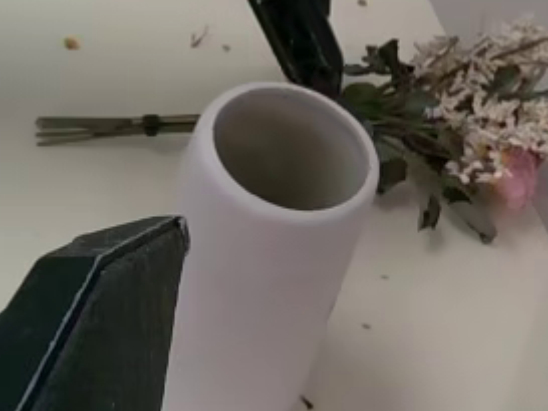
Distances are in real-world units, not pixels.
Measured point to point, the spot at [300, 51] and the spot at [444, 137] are 9.4cm apart.
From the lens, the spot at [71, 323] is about 7.1cm away.
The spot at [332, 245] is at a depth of 23.1cm.
